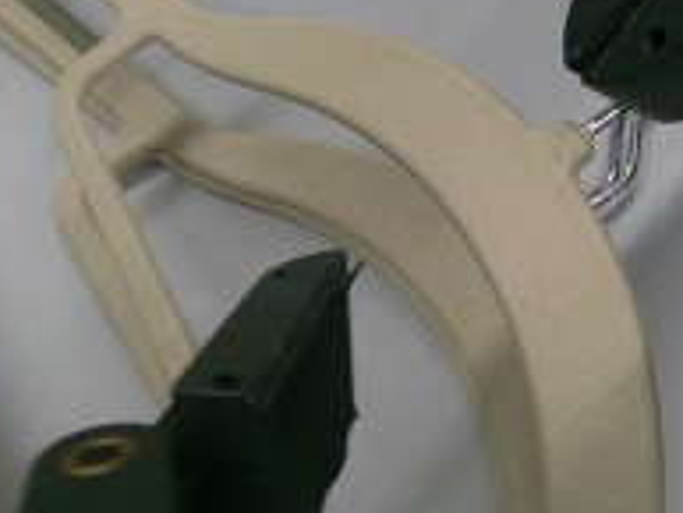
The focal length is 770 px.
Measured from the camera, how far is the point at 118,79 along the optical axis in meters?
0.197

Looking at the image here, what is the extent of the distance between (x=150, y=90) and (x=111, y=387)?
72mm

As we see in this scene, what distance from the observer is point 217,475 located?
0.238 feet

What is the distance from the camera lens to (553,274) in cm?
10.4

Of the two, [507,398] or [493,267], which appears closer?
[493,267]

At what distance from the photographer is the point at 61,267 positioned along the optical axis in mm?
180

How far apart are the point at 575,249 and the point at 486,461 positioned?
0.056 m

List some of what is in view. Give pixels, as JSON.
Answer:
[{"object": "top hanger", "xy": [511, 224]}, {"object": "wire hook", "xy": [617, 157]}]

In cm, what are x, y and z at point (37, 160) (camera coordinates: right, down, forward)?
(-6.9, -2.2, 19.4)

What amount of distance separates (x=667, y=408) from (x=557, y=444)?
0.054 m

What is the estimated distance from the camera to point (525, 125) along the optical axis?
0.111m

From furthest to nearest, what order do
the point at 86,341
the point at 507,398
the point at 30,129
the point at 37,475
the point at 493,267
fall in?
1. the point at 30,129
2. the point at 86,341
3. the point at 507,398
4. the point at 493,267
5. the point at 37,475

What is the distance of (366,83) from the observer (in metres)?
0.124

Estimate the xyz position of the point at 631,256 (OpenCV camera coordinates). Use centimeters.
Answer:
(6.1, 0.0, 15.5)

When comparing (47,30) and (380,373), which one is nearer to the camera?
(380,373)

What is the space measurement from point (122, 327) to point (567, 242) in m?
0.101

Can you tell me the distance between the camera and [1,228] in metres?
0.188

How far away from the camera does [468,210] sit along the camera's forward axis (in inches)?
4.39
